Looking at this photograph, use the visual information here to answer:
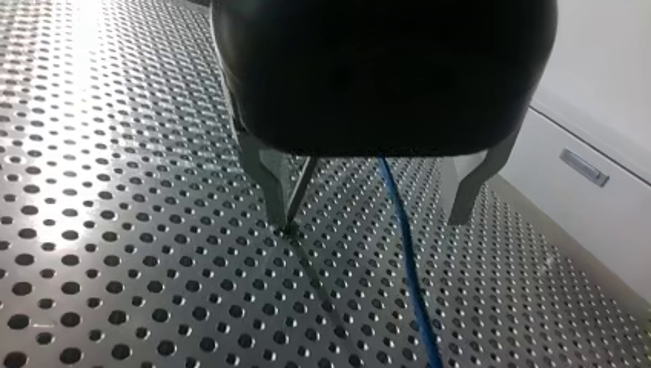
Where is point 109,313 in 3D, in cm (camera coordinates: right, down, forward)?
(-10.7, 5.6, 22.6)

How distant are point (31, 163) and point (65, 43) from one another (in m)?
0.224

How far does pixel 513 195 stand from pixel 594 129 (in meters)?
0.653

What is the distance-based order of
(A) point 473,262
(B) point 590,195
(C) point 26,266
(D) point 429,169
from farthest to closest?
(B) point 590,195 → (D) point 429,169 → (A) point 473,262 → (C) point 26,266

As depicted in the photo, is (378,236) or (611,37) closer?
(378,236)

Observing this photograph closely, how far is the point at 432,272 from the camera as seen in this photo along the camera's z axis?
0.374 meters

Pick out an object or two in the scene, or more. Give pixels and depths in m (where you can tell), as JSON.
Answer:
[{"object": "blue cable", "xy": [410, 269]}, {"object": "table", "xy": [115, 230], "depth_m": 0.274}]

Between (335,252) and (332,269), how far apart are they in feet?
0.075

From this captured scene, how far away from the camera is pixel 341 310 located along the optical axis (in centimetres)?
29.2

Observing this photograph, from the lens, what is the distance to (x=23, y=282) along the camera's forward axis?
221 mm

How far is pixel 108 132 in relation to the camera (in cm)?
35.7

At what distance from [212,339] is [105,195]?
0.416ft

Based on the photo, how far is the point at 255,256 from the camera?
303 mm

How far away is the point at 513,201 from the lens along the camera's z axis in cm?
59.1

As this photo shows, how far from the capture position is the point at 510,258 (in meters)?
0.452

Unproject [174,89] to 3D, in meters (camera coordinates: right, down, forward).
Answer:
(-0.158, -0.110, 0.472)

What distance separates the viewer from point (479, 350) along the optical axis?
1.042 ft
